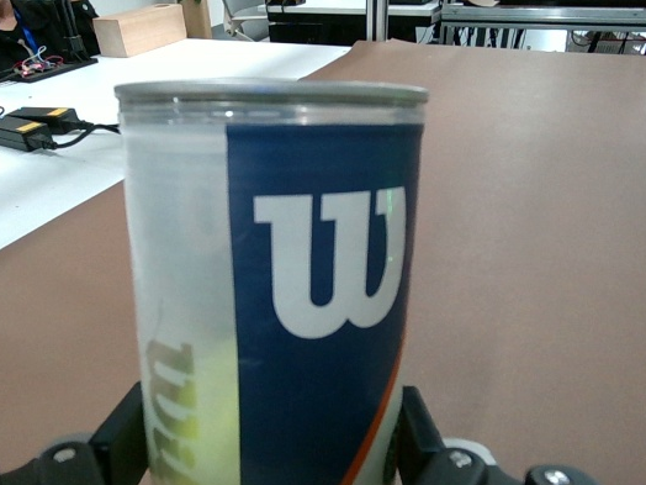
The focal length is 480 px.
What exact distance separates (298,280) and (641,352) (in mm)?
325

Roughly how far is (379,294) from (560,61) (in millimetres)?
1052

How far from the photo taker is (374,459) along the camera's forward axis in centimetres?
11.1

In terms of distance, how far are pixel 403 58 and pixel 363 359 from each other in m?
1.043

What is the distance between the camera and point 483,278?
0.394 metres

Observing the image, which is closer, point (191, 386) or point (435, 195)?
point (191, 386)

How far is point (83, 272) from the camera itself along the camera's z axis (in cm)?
42.2

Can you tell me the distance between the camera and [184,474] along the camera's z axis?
0.102 m

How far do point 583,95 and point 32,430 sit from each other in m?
0.852

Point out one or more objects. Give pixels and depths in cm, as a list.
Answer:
- can (316,309): 9.2 cm

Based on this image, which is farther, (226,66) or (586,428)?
(226,66)

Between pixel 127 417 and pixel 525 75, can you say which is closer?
pixel 127 417

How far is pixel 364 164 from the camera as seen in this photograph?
0.288 ft

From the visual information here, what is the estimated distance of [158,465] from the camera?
0.109 meters

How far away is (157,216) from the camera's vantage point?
3.55 inches

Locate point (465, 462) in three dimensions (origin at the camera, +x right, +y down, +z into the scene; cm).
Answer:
(3.2, 5.0, 11.0)

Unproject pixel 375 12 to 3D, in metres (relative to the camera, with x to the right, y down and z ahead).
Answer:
(0.129, -0.568, 1.181)

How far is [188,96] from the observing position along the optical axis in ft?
0.263
